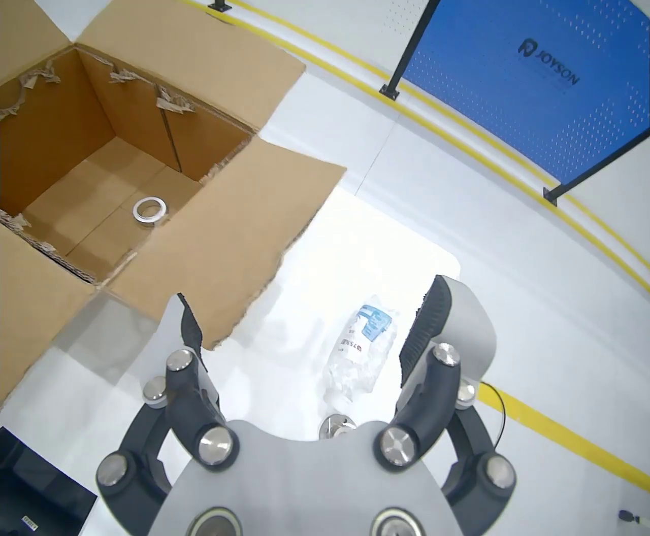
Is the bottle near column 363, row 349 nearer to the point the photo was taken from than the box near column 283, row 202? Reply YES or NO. NO
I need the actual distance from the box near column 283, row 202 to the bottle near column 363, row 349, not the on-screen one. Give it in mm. 223 mm
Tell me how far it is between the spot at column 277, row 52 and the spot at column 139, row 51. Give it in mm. 180 mm
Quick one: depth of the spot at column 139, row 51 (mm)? 295 mm
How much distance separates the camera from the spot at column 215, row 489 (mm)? 49 mm
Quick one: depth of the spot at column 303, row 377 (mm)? 351 mm
